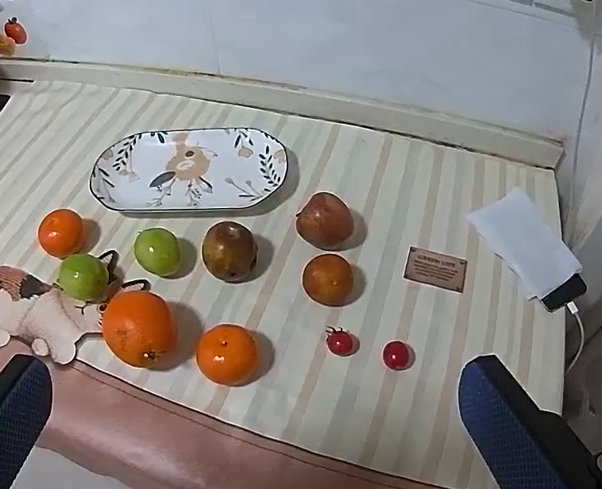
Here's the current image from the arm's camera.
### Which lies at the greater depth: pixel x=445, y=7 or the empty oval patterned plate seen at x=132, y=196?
The empty oval patterned plate seen at x=132, y=196 sits farther back.

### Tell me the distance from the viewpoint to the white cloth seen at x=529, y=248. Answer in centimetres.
Around 57.0 centimetres.

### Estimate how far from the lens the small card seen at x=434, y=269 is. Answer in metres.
Maybe 0.571 metres.

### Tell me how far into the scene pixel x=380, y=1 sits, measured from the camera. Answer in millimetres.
573 millimetres, roughly.

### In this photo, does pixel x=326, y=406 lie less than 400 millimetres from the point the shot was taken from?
Nope.

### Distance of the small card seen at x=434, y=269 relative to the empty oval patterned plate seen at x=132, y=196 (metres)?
The distance is about 0.402 metres.

